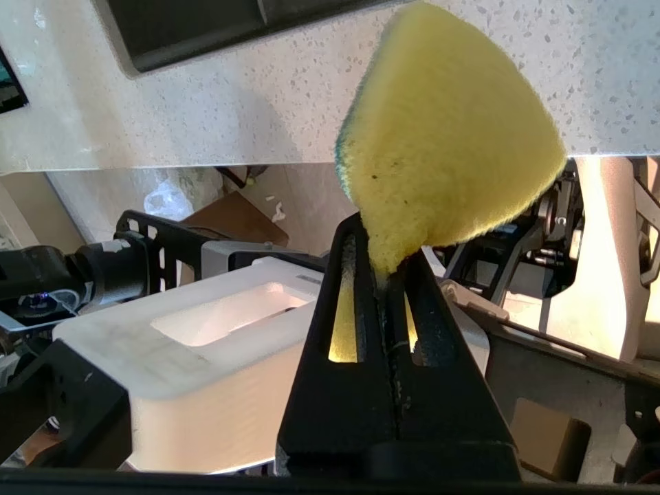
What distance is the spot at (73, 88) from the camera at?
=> Roughly 547 millimetres
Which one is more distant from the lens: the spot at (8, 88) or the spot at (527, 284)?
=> The spot at (527, 284)
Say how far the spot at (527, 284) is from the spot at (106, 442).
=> Roughly 1066 millimetres
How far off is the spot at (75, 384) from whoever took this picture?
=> Roughly 265 millimetres
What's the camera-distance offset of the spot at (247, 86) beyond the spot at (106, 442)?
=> Roughly 123 millimetres
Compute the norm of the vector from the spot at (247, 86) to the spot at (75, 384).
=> Roughly 254 millimetres
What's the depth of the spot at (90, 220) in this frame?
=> Roughly 3080 millimetres
